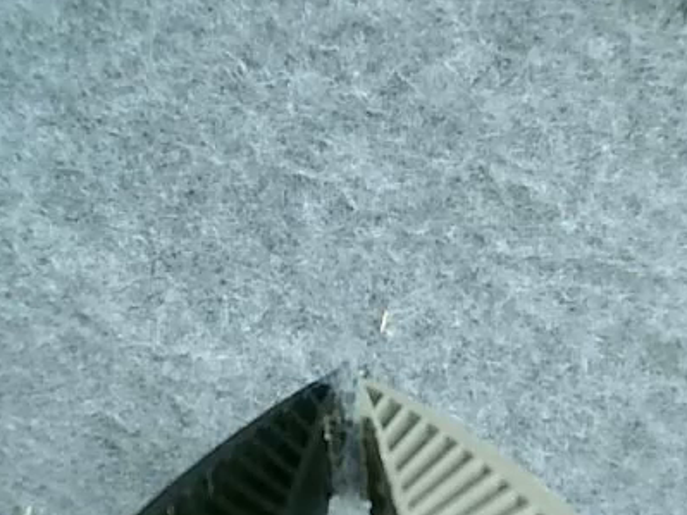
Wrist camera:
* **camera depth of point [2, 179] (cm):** 14.6
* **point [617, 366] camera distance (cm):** 14.6
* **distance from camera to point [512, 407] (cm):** 14.9
